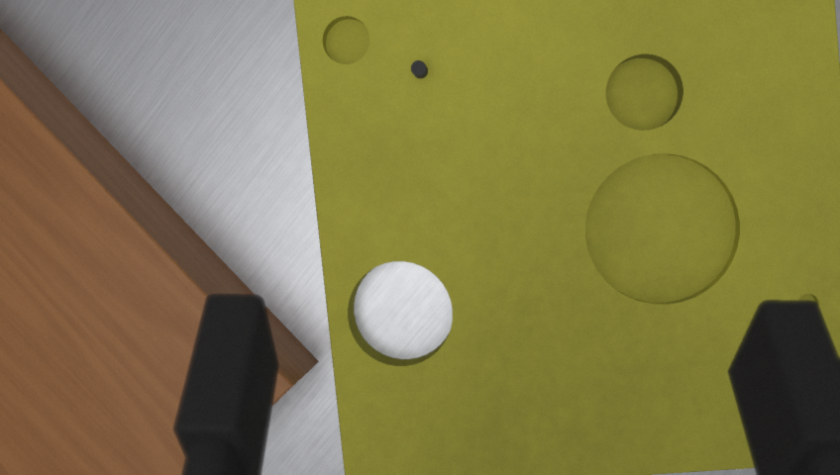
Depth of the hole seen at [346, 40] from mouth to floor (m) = 0.005
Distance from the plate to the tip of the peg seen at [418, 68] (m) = 0.007
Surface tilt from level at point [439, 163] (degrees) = 0
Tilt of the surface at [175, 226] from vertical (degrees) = 0
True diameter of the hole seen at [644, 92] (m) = 0.025
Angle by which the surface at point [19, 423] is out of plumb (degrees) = 90
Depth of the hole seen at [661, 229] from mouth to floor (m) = 0.005
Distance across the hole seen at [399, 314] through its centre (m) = 0.036
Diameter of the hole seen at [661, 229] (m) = 0.050
